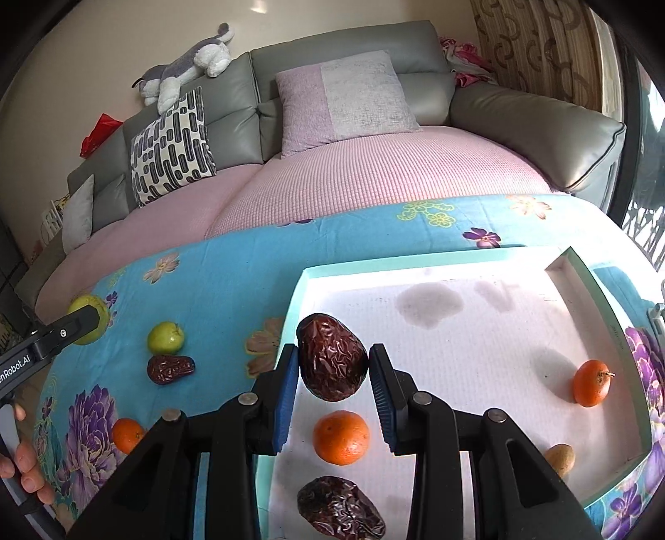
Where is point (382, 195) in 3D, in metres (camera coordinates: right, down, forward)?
(0.084, -0.147, 0.391)

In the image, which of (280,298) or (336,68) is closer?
(280,298)

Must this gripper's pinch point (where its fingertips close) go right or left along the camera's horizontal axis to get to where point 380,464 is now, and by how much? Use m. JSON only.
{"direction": "right", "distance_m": 0.031}

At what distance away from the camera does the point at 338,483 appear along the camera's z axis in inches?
4.39

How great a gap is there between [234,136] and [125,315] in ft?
2.550

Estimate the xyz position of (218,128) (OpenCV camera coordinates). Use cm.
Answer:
(-43.5, -60.8, 78.1)

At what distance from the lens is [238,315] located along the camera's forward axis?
262 mm

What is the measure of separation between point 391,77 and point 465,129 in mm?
285

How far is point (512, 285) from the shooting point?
0.203 m

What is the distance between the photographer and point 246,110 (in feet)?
2.587

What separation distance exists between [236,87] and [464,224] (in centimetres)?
103.4

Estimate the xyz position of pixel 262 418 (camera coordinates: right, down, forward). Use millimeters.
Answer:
(-22, 42, 71)

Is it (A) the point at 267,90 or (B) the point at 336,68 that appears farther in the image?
(A) the point at 267,90

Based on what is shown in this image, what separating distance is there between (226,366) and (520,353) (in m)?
0.258

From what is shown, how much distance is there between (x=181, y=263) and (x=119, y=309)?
145mm

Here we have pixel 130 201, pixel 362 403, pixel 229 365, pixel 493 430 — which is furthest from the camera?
pixel 130 201

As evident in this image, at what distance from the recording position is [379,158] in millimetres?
466

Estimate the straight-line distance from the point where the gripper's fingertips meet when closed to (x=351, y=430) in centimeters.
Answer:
4.8

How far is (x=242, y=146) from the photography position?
2.668 ft

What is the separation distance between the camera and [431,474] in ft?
0.145

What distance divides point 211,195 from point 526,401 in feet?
2.542

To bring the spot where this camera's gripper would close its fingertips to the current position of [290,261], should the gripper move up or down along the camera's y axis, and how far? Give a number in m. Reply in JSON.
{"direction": "up", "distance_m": 0.066}

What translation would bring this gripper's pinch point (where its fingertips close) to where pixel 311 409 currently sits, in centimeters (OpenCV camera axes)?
(-1.5, 5.4, 4.3)

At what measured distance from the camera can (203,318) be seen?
269 millimetres

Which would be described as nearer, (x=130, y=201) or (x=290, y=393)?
(x=290, y=393)

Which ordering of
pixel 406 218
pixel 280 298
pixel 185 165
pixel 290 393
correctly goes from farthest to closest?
1. pixel 185 165
2. pixel 406 218
3. pixel 280 298
4. pixel 290 393

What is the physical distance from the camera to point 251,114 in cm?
79.0
